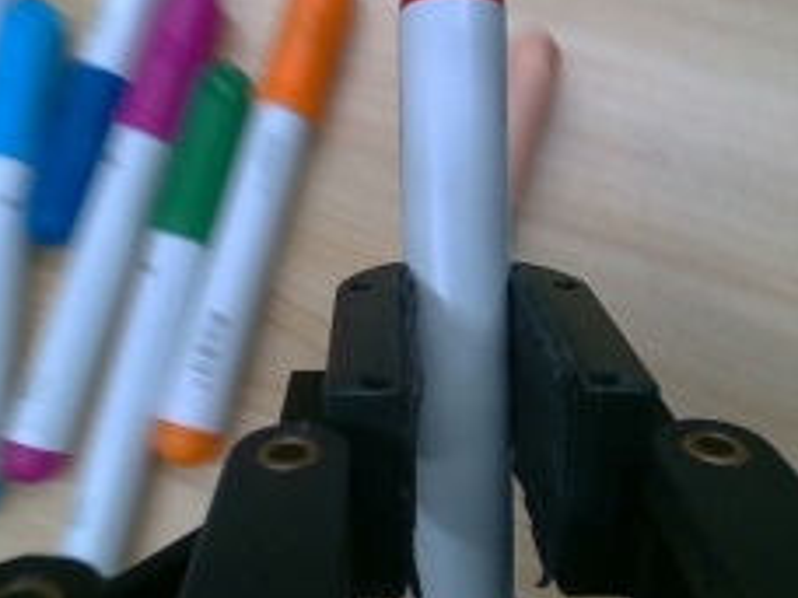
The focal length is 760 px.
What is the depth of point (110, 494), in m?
0.177
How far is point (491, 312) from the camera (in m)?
0.104
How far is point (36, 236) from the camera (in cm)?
19.2
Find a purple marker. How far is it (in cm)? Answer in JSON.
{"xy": [180, 43], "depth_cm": 19.6}
